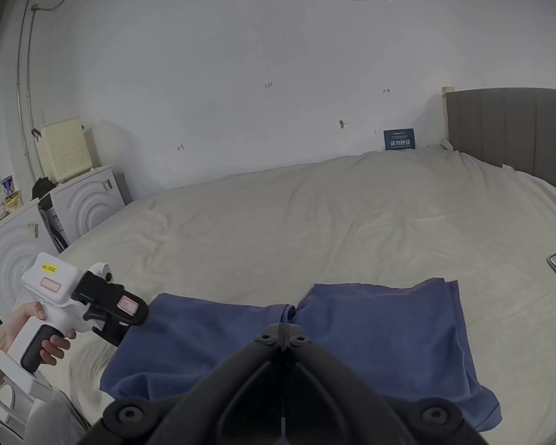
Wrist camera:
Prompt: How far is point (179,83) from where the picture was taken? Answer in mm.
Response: 1081

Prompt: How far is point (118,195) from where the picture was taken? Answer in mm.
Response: 1341

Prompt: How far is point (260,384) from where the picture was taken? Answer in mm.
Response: 65

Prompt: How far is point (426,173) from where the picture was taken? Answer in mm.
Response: 578

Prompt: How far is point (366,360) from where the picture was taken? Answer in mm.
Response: 151

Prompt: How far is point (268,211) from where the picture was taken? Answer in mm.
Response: 578

